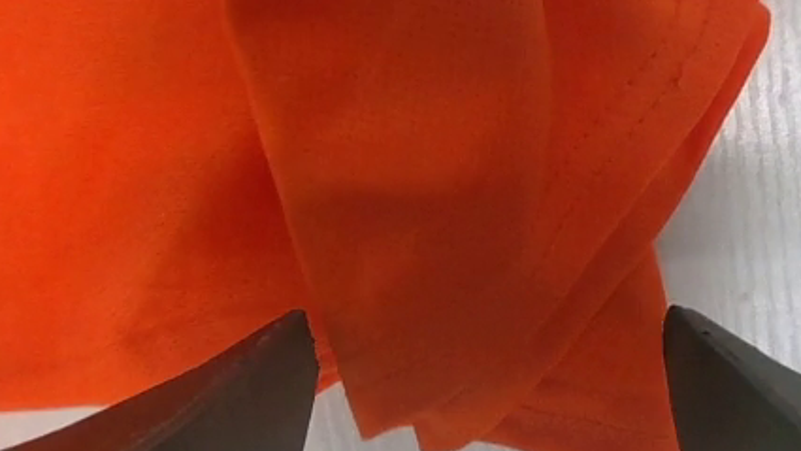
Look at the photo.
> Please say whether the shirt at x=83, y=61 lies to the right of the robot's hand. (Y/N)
N
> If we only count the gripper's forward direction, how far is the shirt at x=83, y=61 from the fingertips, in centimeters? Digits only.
5.0
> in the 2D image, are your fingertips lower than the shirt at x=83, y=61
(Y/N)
Y
